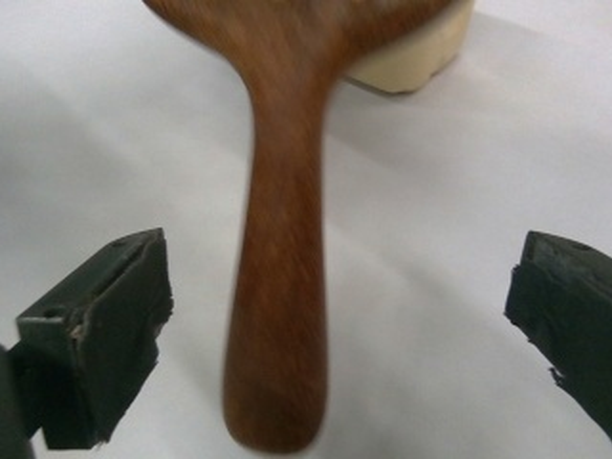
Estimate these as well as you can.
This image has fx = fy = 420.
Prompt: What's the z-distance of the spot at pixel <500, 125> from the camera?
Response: Somewhere near 25.1 centimeters.

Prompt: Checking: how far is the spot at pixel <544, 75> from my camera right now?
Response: Around 27.4 centimeters.

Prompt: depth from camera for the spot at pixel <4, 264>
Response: I'd estimate 22.1 centimeters.

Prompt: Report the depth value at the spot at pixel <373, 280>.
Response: That's 19.8 centimeters.

